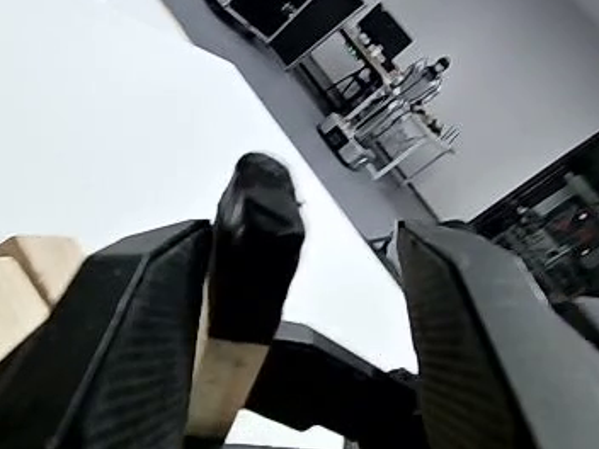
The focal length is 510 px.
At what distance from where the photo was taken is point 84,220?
0.991 feet

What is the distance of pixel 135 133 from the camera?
417 mm

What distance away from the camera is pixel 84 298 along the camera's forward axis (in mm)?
70

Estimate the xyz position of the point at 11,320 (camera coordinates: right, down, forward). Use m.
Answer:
(-0.114, 0.038, 0.206)

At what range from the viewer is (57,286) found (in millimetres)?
233

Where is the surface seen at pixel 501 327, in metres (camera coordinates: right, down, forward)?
(0.024, 0.012, 0.061)

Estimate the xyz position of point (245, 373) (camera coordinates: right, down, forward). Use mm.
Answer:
(-11, 29, 104)

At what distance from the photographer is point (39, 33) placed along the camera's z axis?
1.327ft

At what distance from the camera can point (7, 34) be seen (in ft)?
1.204

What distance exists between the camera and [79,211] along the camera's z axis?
30.5cm

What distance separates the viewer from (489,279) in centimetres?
6.9

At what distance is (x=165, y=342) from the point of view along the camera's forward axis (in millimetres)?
79
